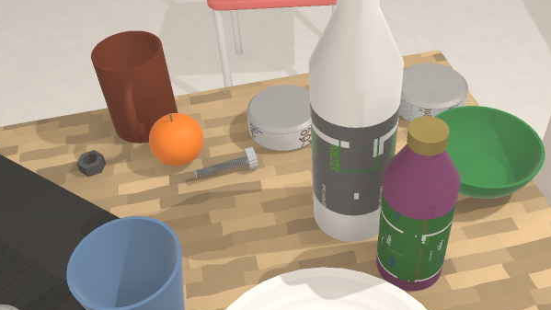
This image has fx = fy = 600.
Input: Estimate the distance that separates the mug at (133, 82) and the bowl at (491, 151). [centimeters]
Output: 39.4 centimetres
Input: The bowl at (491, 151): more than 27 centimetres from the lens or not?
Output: Yep
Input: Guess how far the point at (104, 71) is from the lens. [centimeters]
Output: 63.6 centimetres
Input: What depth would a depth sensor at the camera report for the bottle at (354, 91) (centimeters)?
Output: 45.3 centimetres
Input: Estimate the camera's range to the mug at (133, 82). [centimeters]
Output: 64.3 centimetres
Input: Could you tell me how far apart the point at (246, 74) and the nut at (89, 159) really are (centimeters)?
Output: 161.3 centimetres
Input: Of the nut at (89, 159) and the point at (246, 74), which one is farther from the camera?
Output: The point at (246, 74)
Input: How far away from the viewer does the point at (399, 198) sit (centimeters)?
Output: 46.4 centimetres
